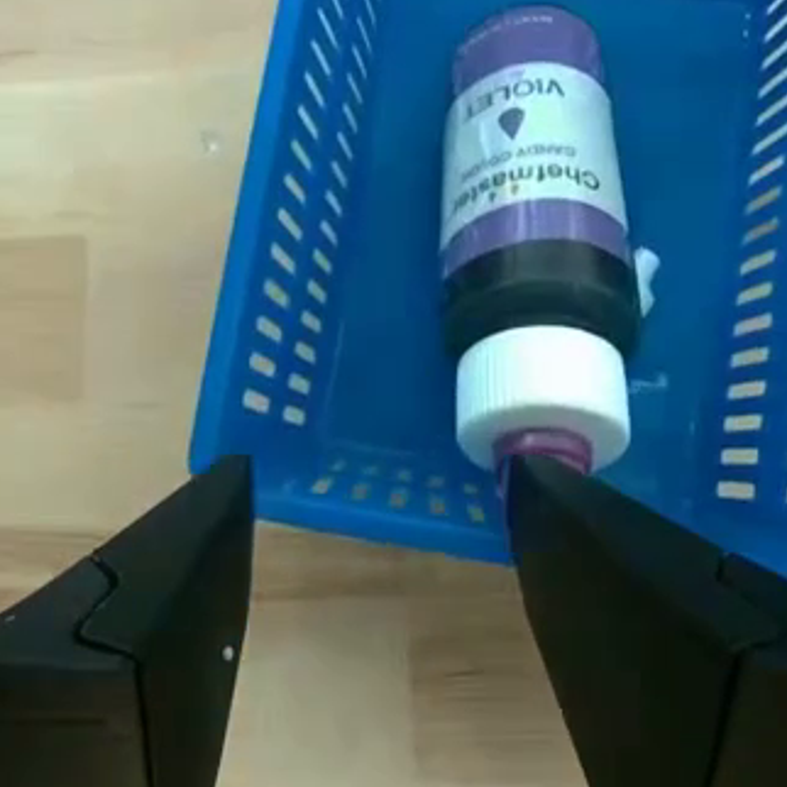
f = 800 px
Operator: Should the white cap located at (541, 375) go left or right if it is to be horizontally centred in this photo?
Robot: Left
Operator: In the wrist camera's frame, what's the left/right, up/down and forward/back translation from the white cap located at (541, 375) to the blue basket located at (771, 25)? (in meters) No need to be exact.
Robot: Right by 0.07m; up by 0.08m; forward by 0.06m
